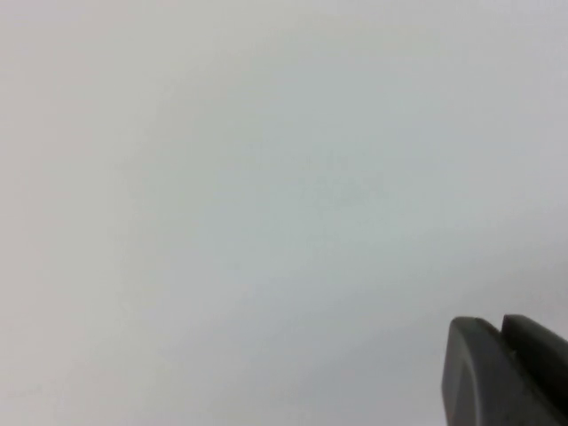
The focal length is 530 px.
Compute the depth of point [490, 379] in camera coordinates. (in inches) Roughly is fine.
3 in

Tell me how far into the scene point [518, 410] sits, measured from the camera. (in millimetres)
75 mm

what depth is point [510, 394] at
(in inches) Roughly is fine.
3 in

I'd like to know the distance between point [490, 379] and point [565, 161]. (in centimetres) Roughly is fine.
29 cm

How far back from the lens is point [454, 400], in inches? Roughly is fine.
4 in

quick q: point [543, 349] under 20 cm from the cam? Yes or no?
yes

